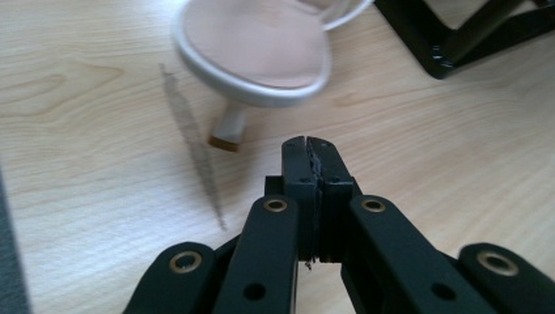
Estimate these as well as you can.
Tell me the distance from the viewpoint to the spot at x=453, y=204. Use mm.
169

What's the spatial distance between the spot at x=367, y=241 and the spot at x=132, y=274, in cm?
9.3

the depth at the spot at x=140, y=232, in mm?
117

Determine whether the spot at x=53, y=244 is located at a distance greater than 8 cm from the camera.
Yep.

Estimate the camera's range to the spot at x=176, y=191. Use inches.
5.0

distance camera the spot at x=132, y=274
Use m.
0.110

